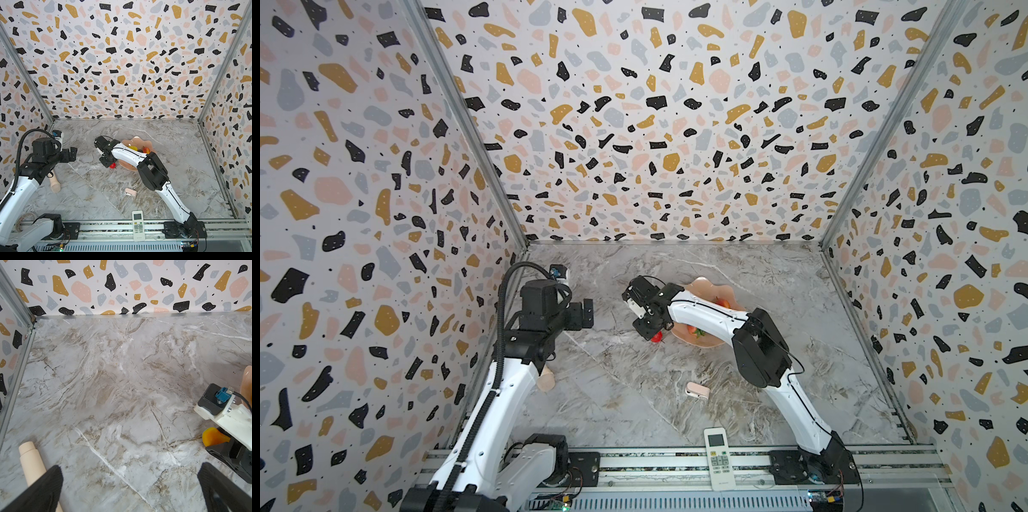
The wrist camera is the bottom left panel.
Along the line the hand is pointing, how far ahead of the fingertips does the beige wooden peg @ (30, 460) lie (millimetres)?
124 millimetres.
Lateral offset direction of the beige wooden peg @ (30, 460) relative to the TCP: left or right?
Left.
